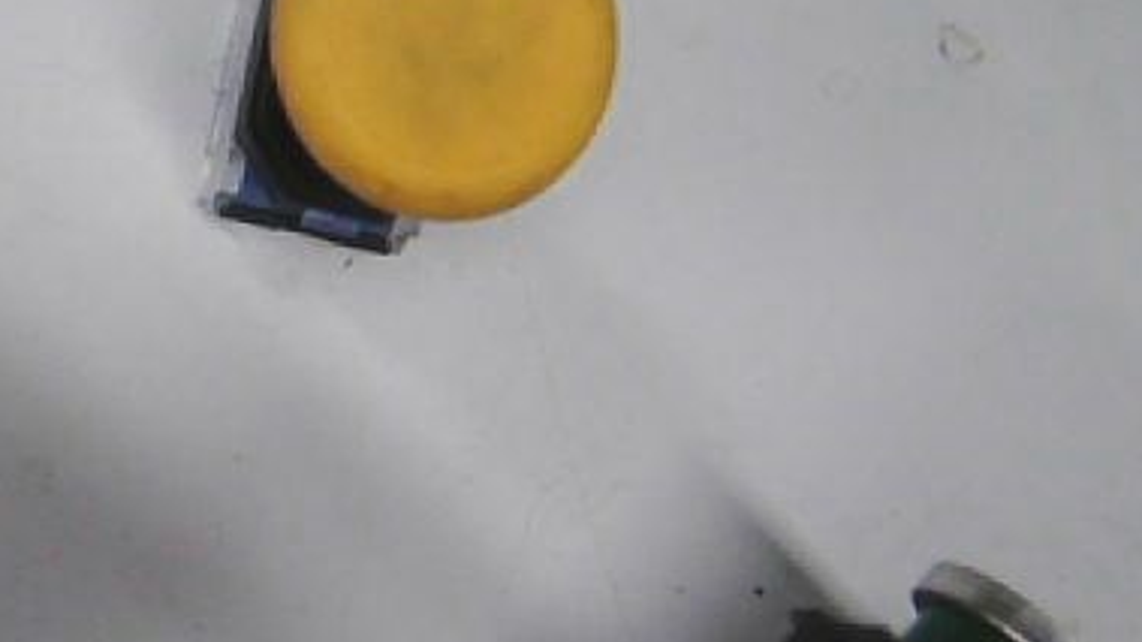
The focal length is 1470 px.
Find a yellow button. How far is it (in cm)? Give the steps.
Pixel: (444, 10)
Opposite edges: (272, 37), (616, 37)
Size in the image = 616 - 272 = 344 px
Real size ≈ 3.7 cm
Depth = focal length · real size / size in the image = 1470 · 3.7 / 344 = 15.8 cm
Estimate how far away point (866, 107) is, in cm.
25.1
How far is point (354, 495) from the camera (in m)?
0.233
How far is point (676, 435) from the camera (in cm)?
24.6
